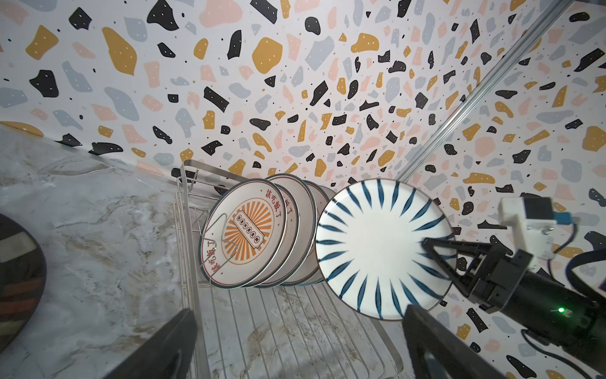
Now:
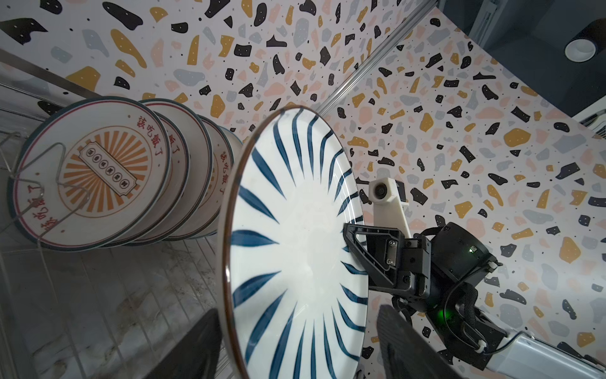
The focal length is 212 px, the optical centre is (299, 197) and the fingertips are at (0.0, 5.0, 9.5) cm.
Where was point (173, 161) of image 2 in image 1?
[288, 220]
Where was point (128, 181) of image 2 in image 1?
[259, 237]
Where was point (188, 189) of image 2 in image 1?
[298, 242]
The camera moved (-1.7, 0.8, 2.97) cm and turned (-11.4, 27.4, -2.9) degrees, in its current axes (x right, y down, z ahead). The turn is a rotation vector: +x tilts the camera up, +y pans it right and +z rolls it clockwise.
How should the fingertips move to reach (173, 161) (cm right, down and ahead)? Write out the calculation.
In image 1: (288, 220)
Lens distortion: small, but non-square pixels can throw off triangulation
Depth ≈ 26.9 cm
Right of the camera ≈ -16.0 cm
Down from the camera ≈ -4.2 cm
Offset = (right, down, depth) - fingertips = (-16.0, -4.2, 26.9) - (0.0, 5.0, 9.5) = (-16.0, -9.2, 17.4) cm
Would closing now pinch that exact spot? no
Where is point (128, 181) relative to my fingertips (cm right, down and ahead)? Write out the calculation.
In image 1: (259, 237)
Lens distortion: small, but non-square pixels can throw off triangulation
Depth ≈ 25.0 cm
Right of the camera ≈ -20.2 cm
Down from the camera ≈ -1.7 cm
Offset = (right, down, depth) - fingertips = (-20.2, -1.7, 25.0) - (0.0, 5.0, 9.5) = (-20.2, -6.7, 15.5) cm
Would closing now pinch that exact spot? no
